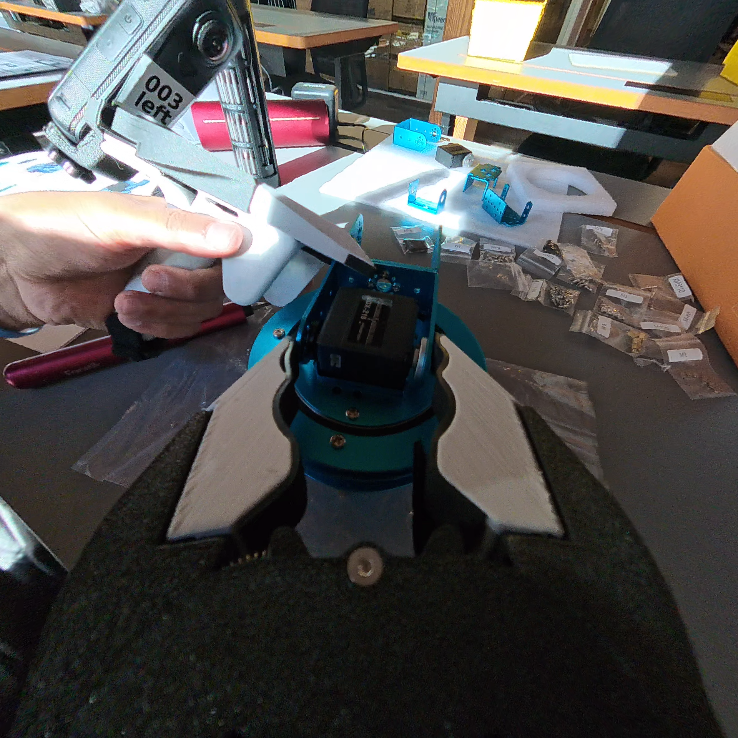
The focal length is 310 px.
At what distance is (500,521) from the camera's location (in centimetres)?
6.2

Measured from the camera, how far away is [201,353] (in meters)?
0.250

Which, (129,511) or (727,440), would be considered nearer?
(129,511)

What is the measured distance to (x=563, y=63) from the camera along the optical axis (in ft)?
3.445

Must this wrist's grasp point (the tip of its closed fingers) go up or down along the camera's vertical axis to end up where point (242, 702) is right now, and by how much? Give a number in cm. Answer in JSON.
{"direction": "down", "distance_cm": 5.7}

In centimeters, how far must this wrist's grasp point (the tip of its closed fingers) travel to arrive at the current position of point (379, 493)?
9.9

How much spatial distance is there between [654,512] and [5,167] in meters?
0.780

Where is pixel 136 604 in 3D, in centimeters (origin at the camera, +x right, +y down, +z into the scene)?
(-3.8, 3.8, 5.1)

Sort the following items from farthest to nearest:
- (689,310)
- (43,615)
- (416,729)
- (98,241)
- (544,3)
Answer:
(544,3) → (689,310) → (43,615) → (98,241) → (416,729)

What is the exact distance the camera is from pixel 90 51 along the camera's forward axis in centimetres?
15.4

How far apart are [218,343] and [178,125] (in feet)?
1.506

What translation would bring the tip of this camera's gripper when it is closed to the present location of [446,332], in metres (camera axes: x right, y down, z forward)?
(0.044, -0.005, 0.018)

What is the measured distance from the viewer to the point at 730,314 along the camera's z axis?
0.275m

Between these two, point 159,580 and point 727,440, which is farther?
point 727,440

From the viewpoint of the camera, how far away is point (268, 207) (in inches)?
5.55

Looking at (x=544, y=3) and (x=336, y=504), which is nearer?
(x=336, y=504)

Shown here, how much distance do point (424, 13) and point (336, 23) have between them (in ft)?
8.337

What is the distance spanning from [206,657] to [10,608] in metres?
0.284

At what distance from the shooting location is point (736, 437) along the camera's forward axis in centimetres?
22.1

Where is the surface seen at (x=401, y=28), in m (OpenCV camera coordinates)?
(0.339, -3.509, 3.192)

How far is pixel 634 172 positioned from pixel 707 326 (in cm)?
135.2

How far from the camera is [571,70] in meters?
0.986

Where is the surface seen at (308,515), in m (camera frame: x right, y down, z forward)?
(-0.035, 0.086, 0.182)

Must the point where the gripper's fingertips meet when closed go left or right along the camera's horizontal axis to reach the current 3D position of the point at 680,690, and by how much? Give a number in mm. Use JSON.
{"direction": "right", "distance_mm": 43}

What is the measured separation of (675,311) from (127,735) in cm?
42.8

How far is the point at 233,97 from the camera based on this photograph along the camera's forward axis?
0.346 m

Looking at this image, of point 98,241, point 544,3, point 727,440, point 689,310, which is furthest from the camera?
point 544,3
